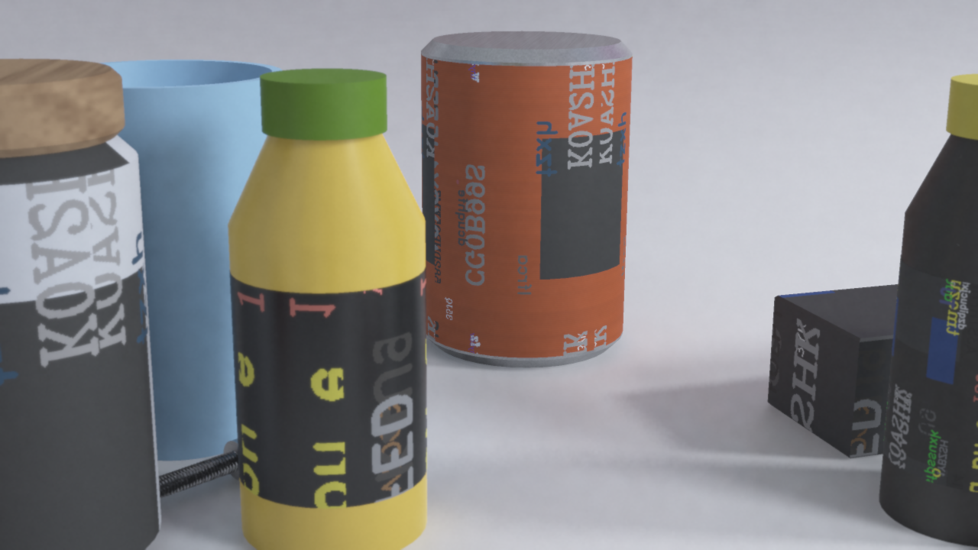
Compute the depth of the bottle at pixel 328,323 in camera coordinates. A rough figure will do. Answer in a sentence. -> The range from the camera to the bottle at pixel 328,323 is 0.31 metres.
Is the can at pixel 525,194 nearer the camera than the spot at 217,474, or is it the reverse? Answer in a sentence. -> Comparing how far the can at pixel 525,194 and the spot at 217,474 are from the camera, the nearer is the spot at 217,474.
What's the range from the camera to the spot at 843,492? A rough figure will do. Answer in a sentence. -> The estimated depth of the spot at 843,492 from the camera is 0.37 metres.
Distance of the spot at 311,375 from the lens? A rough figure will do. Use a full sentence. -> The distance from the camera to the spot at 311,375 comes out to 0.31 metres.
